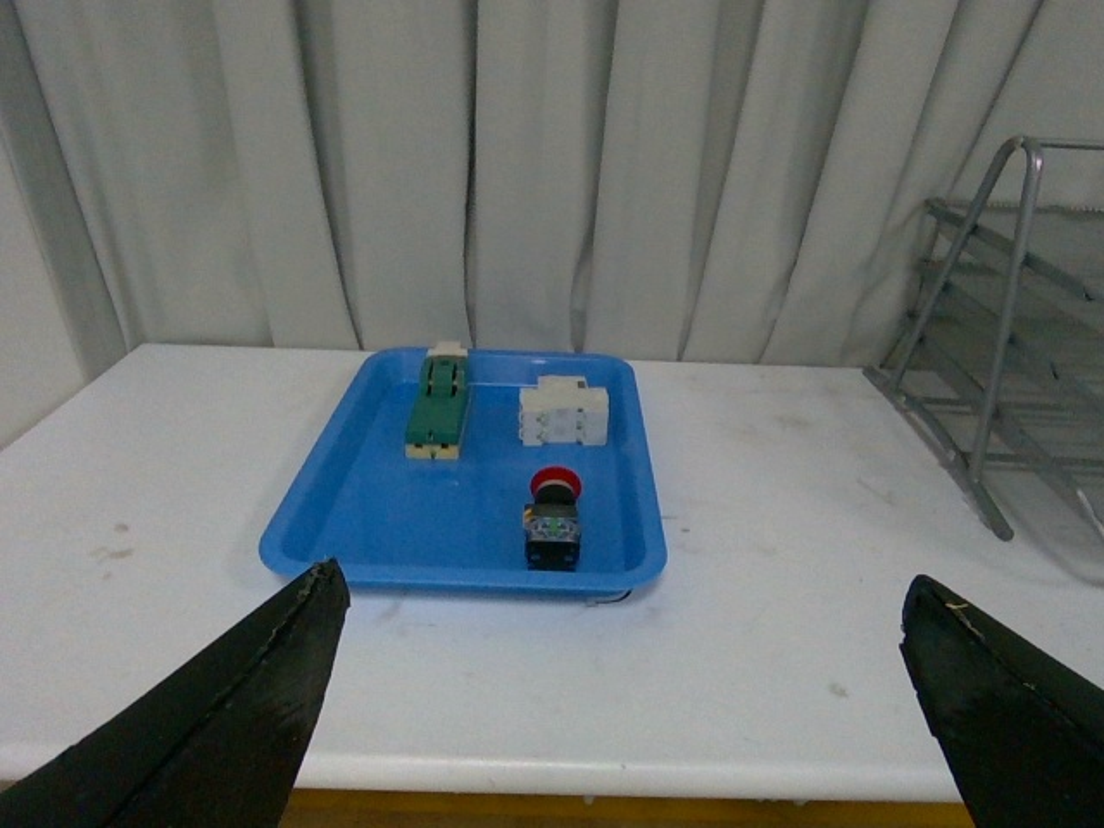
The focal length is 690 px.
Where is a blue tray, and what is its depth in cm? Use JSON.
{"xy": [407, 525], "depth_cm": 50.7}
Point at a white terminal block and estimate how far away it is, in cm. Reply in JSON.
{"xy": [561, 409], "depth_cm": 58.3}
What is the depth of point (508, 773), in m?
0.35
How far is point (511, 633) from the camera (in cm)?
42.4
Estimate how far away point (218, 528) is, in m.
0.50
